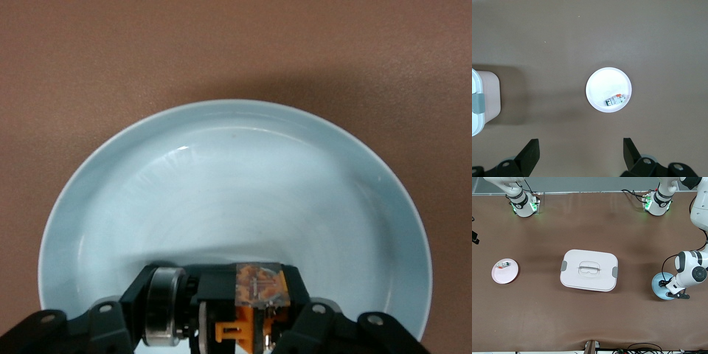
far object the spot at [365, 338] vs the spot at [215, 94]: the spot at [215, 94]
far object the spot at [257, 338] vs the spot at [106, 226]: the spot at [106, 226]
far object the spot at [302, 323] vs the spot at [102, 184]: the spot at [102, 184]
depth to the tiny black orange-windowed switch near [254, 298]: 0.119 meters
the spot at [106, 226] to the tiny black orange-windowed switch near [254, 298] straight line: 0.080 meters
the spot at [212, 299] depth (from camera): 0.117 meters
point-to-point distance the spot at [257, 338]–the spot at [215, 94]: 0.108 meters
